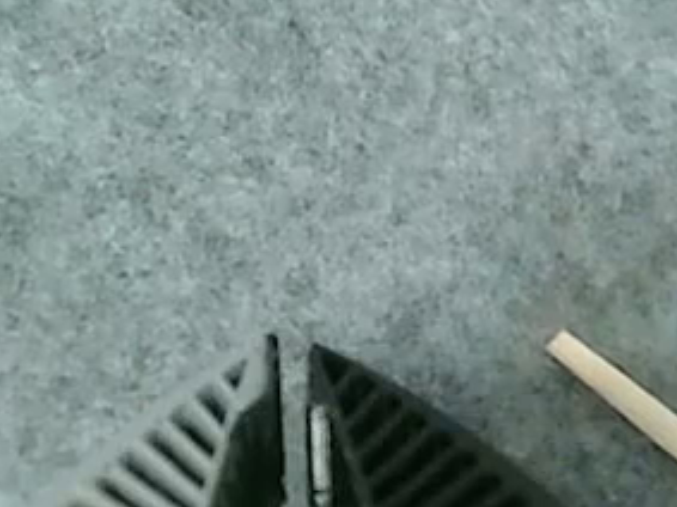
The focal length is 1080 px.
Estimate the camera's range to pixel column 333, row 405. 123 millimetres from the camera.
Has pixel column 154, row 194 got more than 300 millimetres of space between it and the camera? Nope
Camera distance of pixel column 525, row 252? About 171 millimetres.
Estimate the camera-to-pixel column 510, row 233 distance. Around 172 millimetres.
